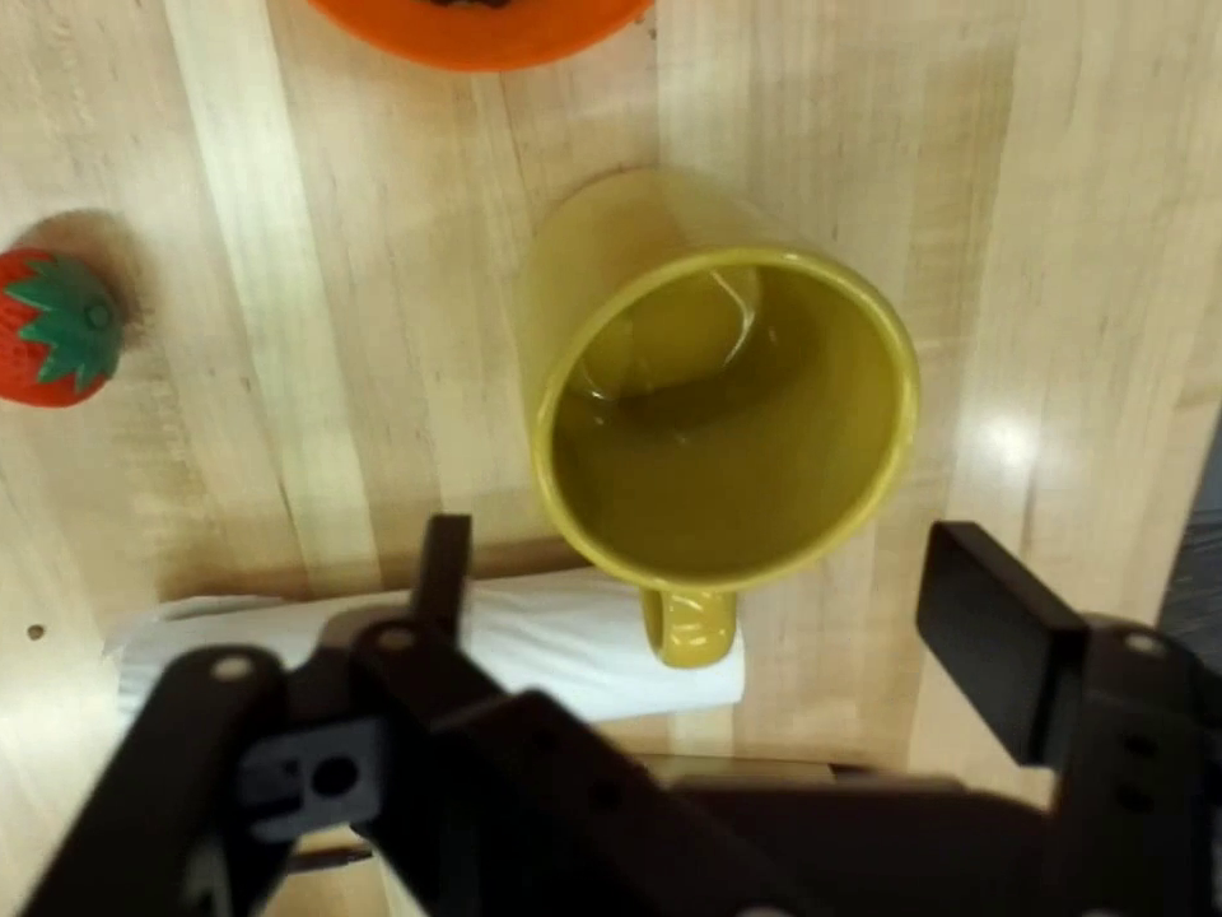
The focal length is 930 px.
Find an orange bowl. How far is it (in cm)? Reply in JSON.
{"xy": [483, 38], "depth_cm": 23.9}
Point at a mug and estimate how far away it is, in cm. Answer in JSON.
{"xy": [735, 496], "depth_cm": 26.3}
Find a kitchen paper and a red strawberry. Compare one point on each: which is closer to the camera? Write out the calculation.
Kitchen paper: at (559, 650), depth ≈ 32.2 cm
Red strawberry: at (4, 333), depth ≈ 25.0 cm
Comparison: 25.0 < 32.2
Answer: red strawberry
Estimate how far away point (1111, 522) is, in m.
0.376
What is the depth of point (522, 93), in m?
0.275
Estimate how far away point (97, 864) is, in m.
0.081
